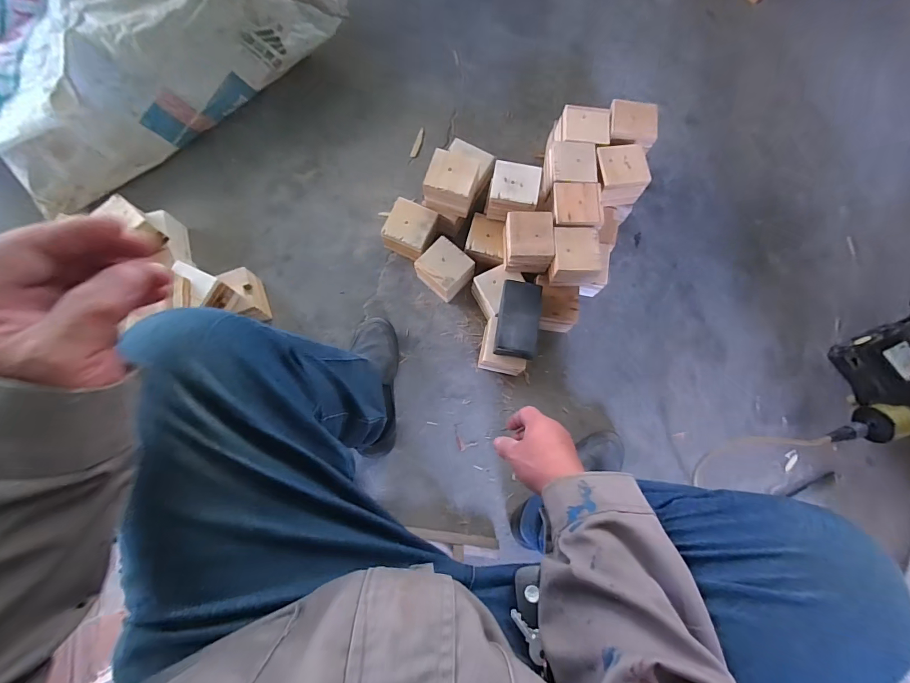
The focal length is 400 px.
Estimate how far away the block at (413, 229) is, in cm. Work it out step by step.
Opposite edges: (421, 204), (397, 254)
Physical span ≈ 11.8 cm
Span in pixels = √((421 − 397)² + (254 − 204)²) = 55 px
Depth = focal length × physical span / span in pixels = 400 × 11.8 / 55 = 85.8 cm
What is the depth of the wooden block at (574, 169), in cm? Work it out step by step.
Opposite edges: (543, 166), (597, 166)
Physical span ≈ 11.0 cm
Span in pixels = 597 − 543 = 54 px
Depth = focal length × physical span / span in pixels = 400 × 11.0 / 54 = 81.5 cm
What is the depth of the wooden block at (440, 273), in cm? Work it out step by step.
Opposite edges: (426, 250), (464, 286)
Physical span ≈ 11.2 cm
Span in pixels = √((464 − 426)² + (286 − 250)²) = 52 px
Depth = focal length × physical span / span in pixels = 400 × 11.2 / 52 = 86.2 cm
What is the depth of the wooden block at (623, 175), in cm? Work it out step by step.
Opposite edges: (623, 144), (623, 205)
Physical span ≈ 12.4 cm
Span in pixels = 205 − 144 = 61 px
Depth = focal length × physical span / span in pixels = 400 × 12.4 / 61 = 81.3 cm
